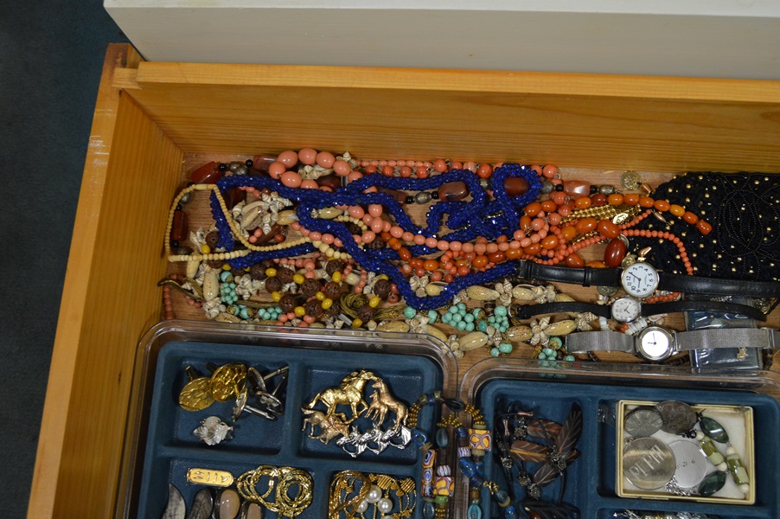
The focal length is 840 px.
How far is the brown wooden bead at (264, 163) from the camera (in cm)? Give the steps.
Edges: (252, 159), (276, 159)
True size ≈ 1.8 cm
Size in the image = 276 - 252 = 24 px
Distance from the camera = focal length × true size / size in the image = 840 × 1.8 / 24 = 63.0 cm
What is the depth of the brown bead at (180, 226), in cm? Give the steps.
Edges: (182, 210), (178, 243)
True size ≈ 2.5 cm
Size in the image = √((182 - 178)² + (243 - 210)²) = 33 px
Distance from the camera = focal length × true size / size in the image = 840 × 2.5 / 33 = 63.6 cm
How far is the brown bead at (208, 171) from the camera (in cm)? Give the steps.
Edges: (191, 181), (220, 169)
True size ≈ 2.2 cm
Size in the image = √((220 - 191)² + (181 - 169)²) = 31 px
Distance from the camera = focal length × true size / size in the image = 840 × 2.2 / 31 = 59.6 cm
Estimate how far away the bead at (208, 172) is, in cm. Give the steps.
Edges: (191, 181), (220, 169)
True size ≈ 2.3 cm
Size in the image = √((220 - 191)² + (181 - 169)²) = 31 px
Distance from the camera = focal length × true size / size in the image = 840 × 2.3 / 31 = 62.3 cm
